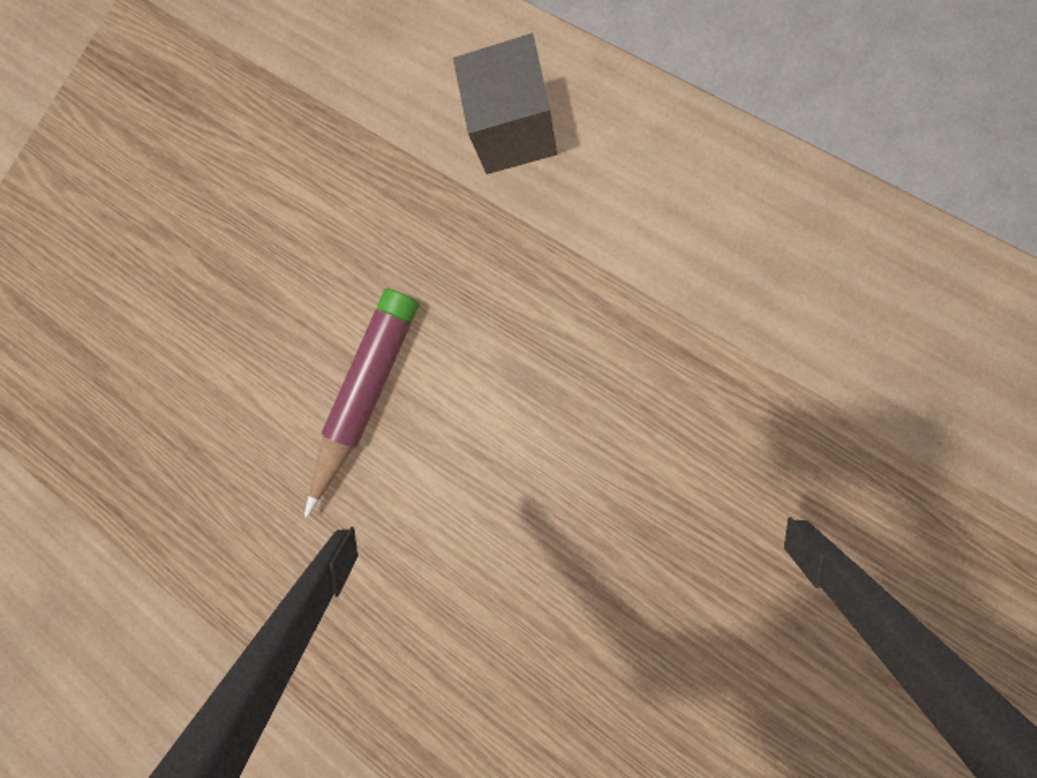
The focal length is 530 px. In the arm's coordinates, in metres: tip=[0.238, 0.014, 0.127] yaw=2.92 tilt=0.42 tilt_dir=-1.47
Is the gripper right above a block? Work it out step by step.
Block: pixel (506, 104)
Where the gripper would land: (583, 494)
Offset right in the picture ≈ -0.025 m
Offset up in the picture ≈ 0.159 m
Picture right, in the arm's axes = (cos(yaw), sin(yaw)) = (cos(2.92), sin(2.92)) = (-0.976, 0.220)
Picture up, in the arm's axes = (-sin(yaw), cos(yaw)) = (-0.220, -0.976)
Move = offset right × picture right + offset up × picture up = -0.025 × (-0.976, 0.220) + 0.159 × (-0.220, -0.976) = (-0.011, -0.161) m
New position = tip + move = (0.238, 0.014) + (-0.011, -0.161) = (0.227, -0.147) m
Distance to move = √((-0.011)² + (-0.161)²) = 0.161 m
Lined up (within 0.02 m)? 0.161 ≥ 0.02, so no
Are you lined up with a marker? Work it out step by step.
Marker: pixel (362, 388)
Where the gripper would land: (583, 494)
Offset right in the picture ≈ -0.095 m
Offset up in the picture ≈ 0.048 m
Picture right, in the arm's axes = (cos(yaw), sin(yaw)) = (cos(2.92), sin(2.92)) = (-0.976, 0.220)
Picture up, in the arm's axes = (-sin(yaw), cos(yaw)) = (-0.220, -0.976)
Move = offset right × picture right + offset up × picture up = -0.095 × (-0.976, 0.220) + 0.048 × (-0.220, -0.976) = (0.082, -0.068) m
New position = tip + move = (0.238, 0.014) + (0.082, -0.068) = (0.320, -0.054) m
Distance to move = √(0.082² + (-0.068)²) = 0.107 m
Lined up (within 0.02 m)? 0.107 ≥ 0.02, so no
